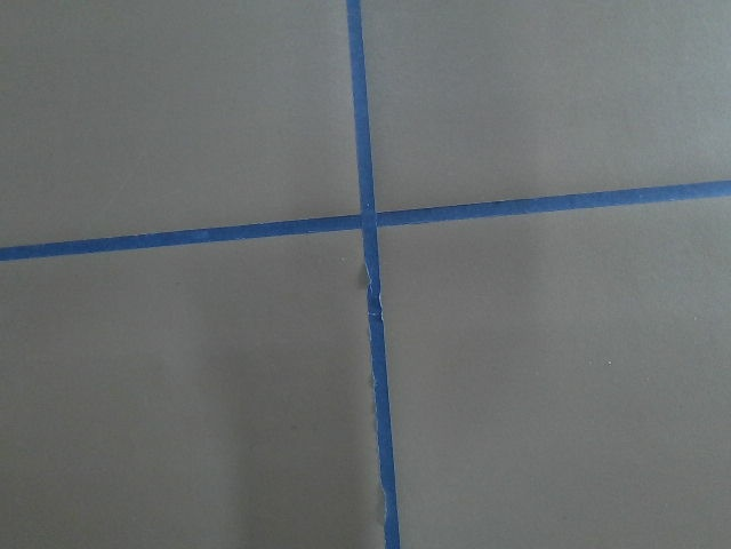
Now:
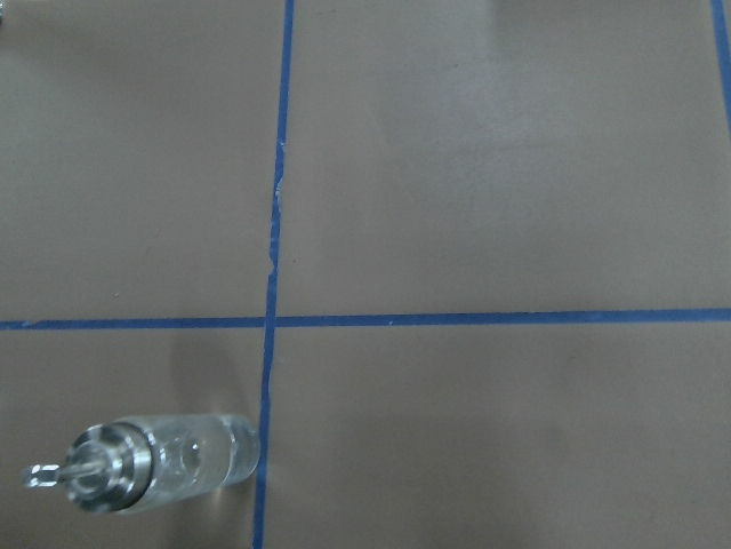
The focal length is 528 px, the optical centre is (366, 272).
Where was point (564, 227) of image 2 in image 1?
[174, 133]
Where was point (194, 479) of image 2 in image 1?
out of view
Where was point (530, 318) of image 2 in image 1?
[137, 242]
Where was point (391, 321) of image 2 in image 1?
out of view
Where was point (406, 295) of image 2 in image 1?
[4, 225]
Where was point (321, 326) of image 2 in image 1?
out of view
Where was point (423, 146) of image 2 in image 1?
[19, 42]
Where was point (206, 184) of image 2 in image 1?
out of view
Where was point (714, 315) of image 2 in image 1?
[323, 225]
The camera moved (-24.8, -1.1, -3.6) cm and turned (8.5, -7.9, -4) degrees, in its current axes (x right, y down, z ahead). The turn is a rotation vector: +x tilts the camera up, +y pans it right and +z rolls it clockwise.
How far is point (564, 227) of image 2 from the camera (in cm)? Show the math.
Match in image 1: (174, 133)
Lens distortion: small
With the camera's turn undone = (174, 133) rotated by (-8.5, 7.9, 4) degrees = (264, 208)
Parallax in x = 264 - 564 = -300 px
Pixels from centre = 264 - 366 = -102 px
Depth = (focal length * move right - pixels from centre * move ahead) / parallax = (528 * (-24.8) - (-102) * (-3.6)) / (-300) = (-13094.4 - 367.2) / (-300) = -13461.6 / (-300) = 44.9 cm
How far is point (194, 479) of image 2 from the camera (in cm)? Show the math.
Match in image 1: out of view, so can't triangulate
Depth by eye ~ 37.3 cm
